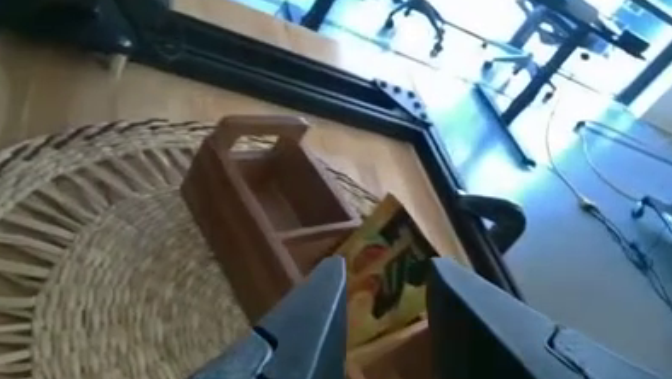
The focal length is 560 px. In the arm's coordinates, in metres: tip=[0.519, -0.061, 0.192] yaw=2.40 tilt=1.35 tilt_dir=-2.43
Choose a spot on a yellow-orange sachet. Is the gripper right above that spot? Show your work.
Yellow-orange sachet: at (388, 238)
Going straight down, the gripper lands: below the picture
Gap right in the picture ≈ 0.076 m
Gap up in the picture ≈ 0.174 m
Picture right, in the arm's axes = (cos(yaw), sin(yaw)) = (cos(2.40), sin(2.40)) = (-0.737, 0.675)
Picture up, in the arm's axes = (-sin(yaw), cos(yaw)) = (-0.675, -0.737)
Move = gap right × picture right + gap up × picture up = 0.076 × (-0.737, 0.675) + 0.174 × (-0.675, -0.737) = (-0.173, -0.077) m
New position = tip + move = (0.519, -0.061) + (-0.173, -0.077) = (0.346, -0.138) m
Distance to move = √((-0.173)² + (-0.077)²) = 0.189 m
Lined up (within 0.02 m)? 0.189 ≥ 0.02, so no
